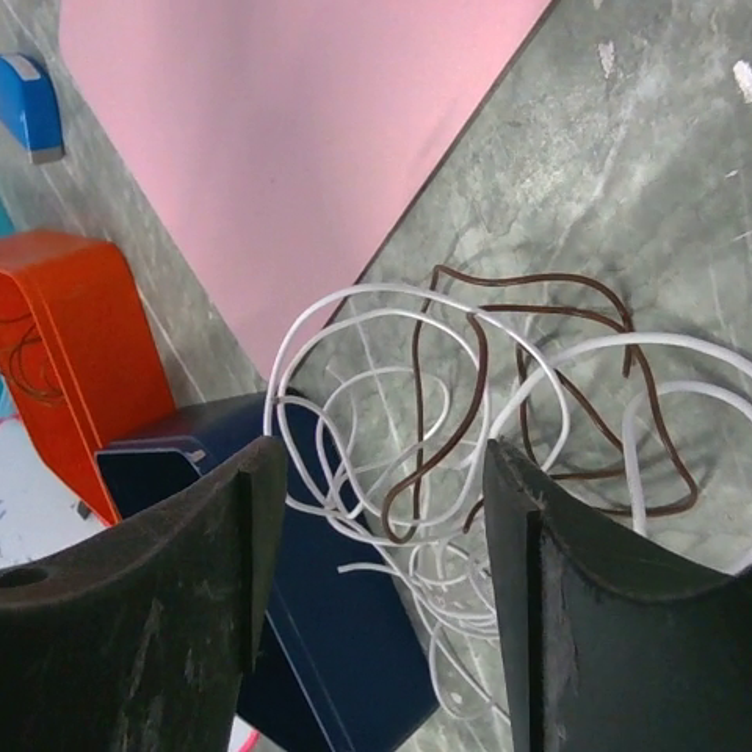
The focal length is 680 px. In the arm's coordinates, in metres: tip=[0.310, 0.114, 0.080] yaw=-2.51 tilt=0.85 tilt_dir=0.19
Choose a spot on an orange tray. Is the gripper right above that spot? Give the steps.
Orange tray: at (44, 281)
Where the gripper would land: (573, 348)
Gap right in the picture ≈ -0.311 m
Gap up in the picture ≈ -0.059 m (as if seen from straight overhead; perspective puts the point's pixel above the landing spot)
Picture right, in the arm's axes = (cos(yaw), sin(yaw)) = (cos(-2.51), sin(-2.51)) = (-0.807, -0.590)
Picture up, in the arm's axes = (-sin(yaw), cos(yaw)) = (0.590, -0.807)
Move = gap right * picture right + gap up * picture up = -0.311 * (-0.807, -0.590) + (-0.059) * (0.590, -0.807) = (0.216, 0.231) m
Goal = tip + move = (0.310, 0.114) + (0.216, 0.231) = (0.526, 0.345) m
Length of the move = sqrt(0.216^2 + 0.231^2) = 0.316 m
Lined up (within 0.02 m)? 0.316 >= 0.02, so no
